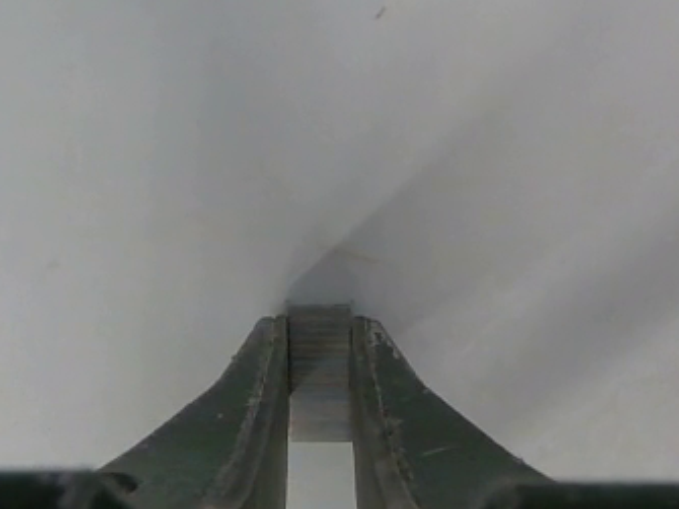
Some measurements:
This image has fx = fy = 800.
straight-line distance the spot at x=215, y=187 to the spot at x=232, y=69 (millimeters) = 23
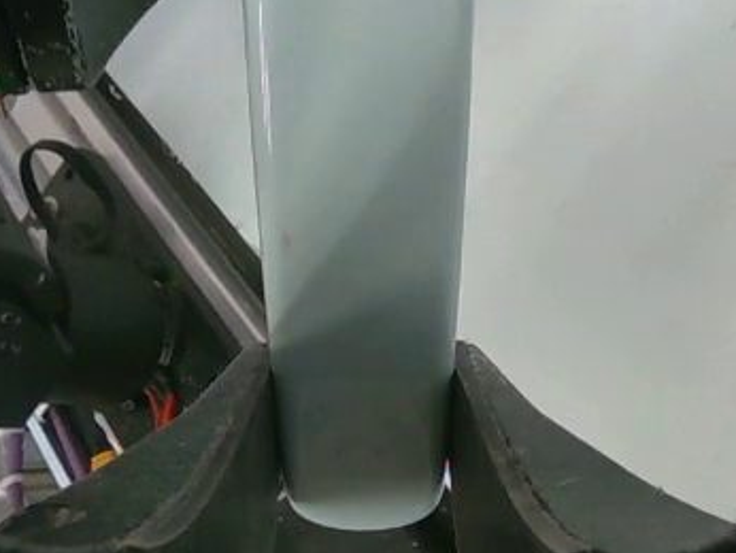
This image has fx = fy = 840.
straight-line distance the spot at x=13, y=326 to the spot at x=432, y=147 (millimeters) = 205
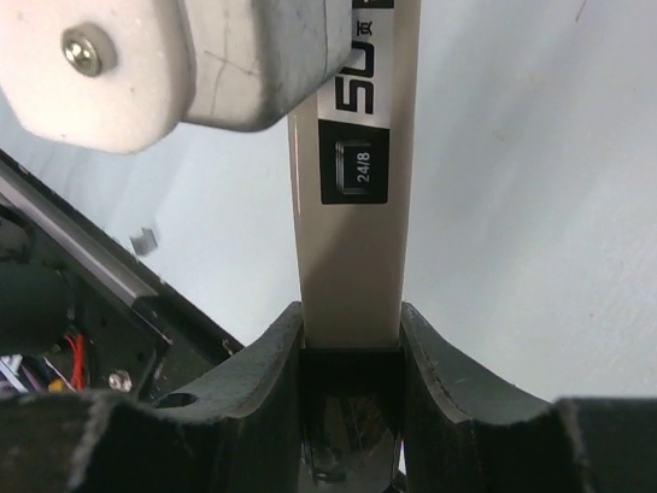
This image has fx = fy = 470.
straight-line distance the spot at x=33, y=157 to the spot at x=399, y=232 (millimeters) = 383
